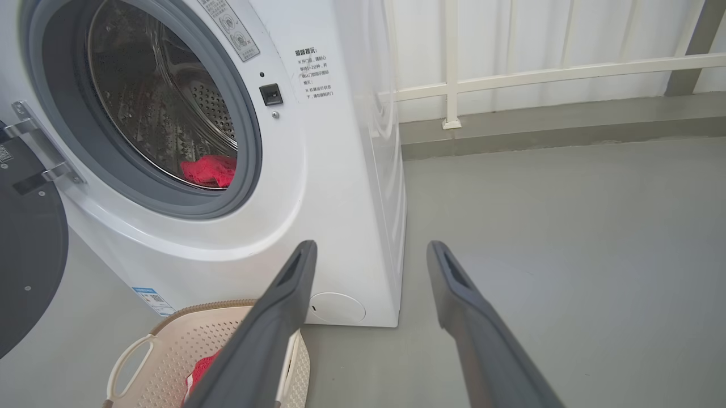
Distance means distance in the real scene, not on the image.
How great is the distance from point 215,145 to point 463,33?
2.675 feet

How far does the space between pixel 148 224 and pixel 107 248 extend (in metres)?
0.122

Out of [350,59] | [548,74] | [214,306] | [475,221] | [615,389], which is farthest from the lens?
[548,74]

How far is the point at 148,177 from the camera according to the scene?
455 millimetres

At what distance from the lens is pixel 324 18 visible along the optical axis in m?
0.234

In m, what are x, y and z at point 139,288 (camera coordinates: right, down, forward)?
(-0.462, 0.177, 0.563)

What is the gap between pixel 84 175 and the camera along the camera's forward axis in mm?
421

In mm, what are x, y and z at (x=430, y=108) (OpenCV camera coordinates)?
(251, -351, 1026)

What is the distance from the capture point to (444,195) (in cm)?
81.8

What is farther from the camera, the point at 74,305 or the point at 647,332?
the point at 74,305

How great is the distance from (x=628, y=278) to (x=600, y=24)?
788 millimetres

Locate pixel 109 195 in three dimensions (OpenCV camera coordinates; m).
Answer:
(-0.409, -0.013, 0.437)

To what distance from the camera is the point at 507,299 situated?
517 mm

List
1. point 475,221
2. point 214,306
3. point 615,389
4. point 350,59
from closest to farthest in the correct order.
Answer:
point 350,59 < point 615,389 < point 214,306 < point 475,221

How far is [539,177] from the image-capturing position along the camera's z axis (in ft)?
2.635

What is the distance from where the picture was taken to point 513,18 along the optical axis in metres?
0.830

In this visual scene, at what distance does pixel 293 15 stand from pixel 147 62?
1.557ft

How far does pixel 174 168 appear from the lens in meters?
0.503

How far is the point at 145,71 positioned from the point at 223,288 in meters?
0.446

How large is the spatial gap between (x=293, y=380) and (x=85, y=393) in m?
0.502

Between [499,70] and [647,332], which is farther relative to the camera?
[499,70]

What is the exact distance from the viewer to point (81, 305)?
0.745 meters

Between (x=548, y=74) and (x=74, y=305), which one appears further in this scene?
(x=548, y=74)
